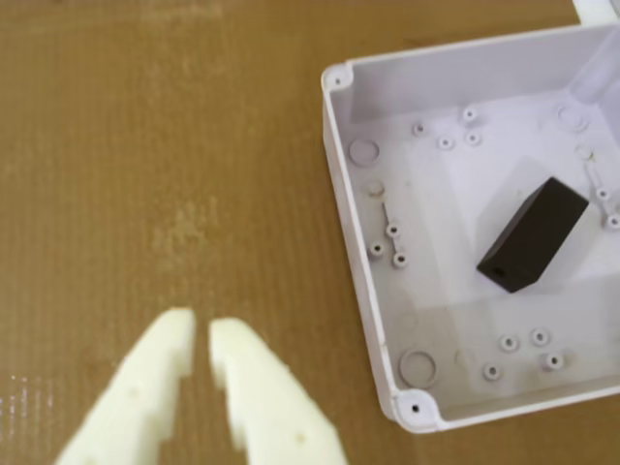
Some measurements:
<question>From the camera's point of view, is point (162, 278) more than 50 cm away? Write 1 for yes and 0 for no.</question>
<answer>0</answer>
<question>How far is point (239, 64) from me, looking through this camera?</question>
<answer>That's 36.4 cm.</answer>
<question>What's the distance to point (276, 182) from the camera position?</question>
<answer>34.0 cm.</answer>
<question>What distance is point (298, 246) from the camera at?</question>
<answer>Point (298, 246) sits about 32.6 cm away.</answer>
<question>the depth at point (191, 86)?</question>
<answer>It's about 35.9 cm away.</answer>
